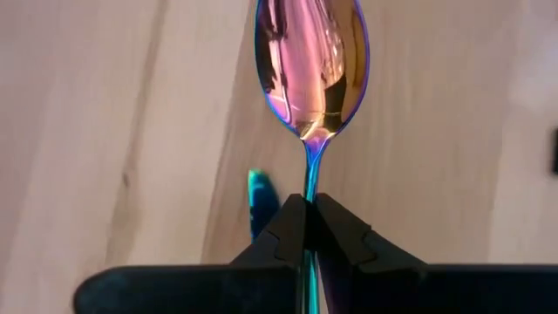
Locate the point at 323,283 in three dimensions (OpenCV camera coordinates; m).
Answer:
(0.013, 0.036, 0.083)

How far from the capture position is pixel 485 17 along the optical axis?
5.75 inches

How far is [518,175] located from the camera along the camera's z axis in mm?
140

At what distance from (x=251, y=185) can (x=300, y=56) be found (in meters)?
0.066

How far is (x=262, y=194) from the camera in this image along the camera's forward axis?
0.137 metres

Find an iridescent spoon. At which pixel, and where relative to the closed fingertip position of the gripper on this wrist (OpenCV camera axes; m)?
[310,65], offset (0.000, -0.051, -0.013)

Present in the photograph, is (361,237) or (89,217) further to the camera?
(89,217)

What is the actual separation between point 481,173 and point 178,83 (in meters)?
0.158

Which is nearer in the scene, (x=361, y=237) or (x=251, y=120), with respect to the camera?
(x=361, y=237)

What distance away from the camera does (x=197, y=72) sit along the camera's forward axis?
141mm

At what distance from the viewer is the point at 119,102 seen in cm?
13.9

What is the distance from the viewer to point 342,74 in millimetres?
97

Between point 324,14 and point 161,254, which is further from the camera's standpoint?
point 161,254

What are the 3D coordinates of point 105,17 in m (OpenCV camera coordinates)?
(-0.089, -0.072, 0.142)

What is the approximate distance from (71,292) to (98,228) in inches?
1.27

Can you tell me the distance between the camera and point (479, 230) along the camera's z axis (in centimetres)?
13.8

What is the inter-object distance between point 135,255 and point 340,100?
0.118m

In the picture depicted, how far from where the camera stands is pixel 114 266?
0.134 m
